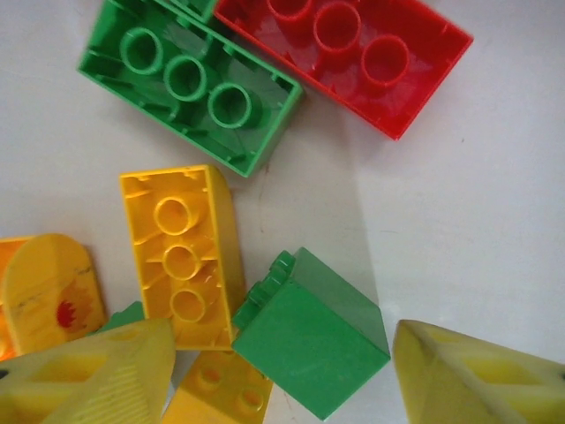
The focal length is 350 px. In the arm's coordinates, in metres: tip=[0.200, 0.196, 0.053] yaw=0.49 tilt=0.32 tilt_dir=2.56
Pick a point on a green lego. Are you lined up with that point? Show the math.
Green lego: pixel (312, 335)
Spot straight below the gripper: (290, 319)
Error right in the image ~ 0.007 m
Error up in the image ~ -0.005 m
Image right, in the arm's axes = (cos(yaw), sin(yaw)) = (cos(0.49), sin(0.49)) = (0.882, 0.471)
Image up, in the arm's axes = (-sin(yaw), cos(yaw)) = (-0.471, 0.882)
Move = error right * image right + error up * image up = 0.007 * (0.882, 0.471) + (-0.005) * (-0.471, 0.882) = (0.009, -0.001) m
Goal = tip + move = (0.200, 0.196) + (0.009, -0.001) = (0.209, 0.195) m
Distance to move = sqrt(0.009**2 + (-0.001)**2) = 0.009 m
Lined up (within 0.02 m)? 0.009 < 0.02, so yes
